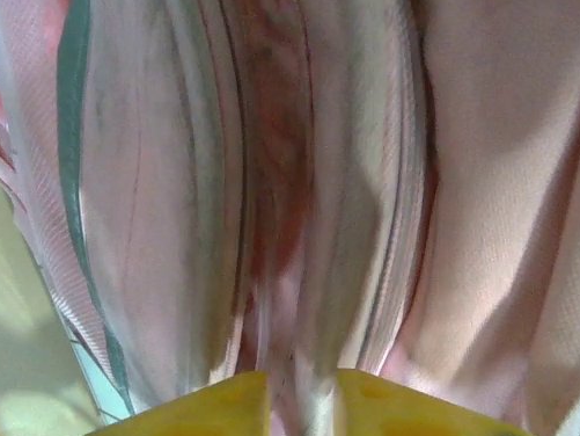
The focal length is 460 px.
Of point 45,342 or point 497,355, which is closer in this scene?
point 497,355

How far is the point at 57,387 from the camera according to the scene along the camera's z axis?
61.9 cm

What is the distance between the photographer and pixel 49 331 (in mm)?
613

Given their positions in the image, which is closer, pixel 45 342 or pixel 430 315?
pixel 430 315

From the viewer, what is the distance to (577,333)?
7.6cm

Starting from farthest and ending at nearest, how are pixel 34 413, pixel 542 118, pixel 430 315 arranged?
pixel 34 413, pixel 430 315, pixel 542 118

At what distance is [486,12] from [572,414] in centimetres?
7.1

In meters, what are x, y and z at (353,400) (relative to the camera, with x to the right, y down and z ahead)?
(0.011, 0.030, 0.075)

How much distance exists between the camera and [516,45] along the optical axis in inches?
2.90

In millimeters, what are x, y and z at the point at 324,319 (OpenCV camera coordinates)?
(7, 21, 95)

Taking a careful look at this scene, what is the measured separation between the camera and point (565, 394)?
3.10 inches

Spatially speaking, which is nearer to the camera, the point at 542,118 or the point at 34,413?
the point at 542,118

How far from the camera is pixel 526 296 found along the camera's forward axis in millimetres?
85

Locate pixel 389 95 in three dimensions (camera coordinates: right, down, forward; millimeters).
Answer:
(17, -21, 80)

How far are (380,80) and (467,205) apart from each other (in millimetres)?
28

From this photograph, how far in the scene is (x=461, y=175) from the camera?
8.3 cm

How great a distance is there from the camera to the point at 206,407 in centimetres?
7.4

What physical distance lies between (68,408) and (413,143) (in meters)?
0.694

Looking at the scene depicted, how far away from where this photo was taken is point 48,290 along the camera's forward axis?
611mm

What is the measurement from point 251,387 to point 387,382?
0.024 metres

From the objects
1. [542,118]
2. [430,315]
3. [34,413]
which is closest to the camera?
[542,118]
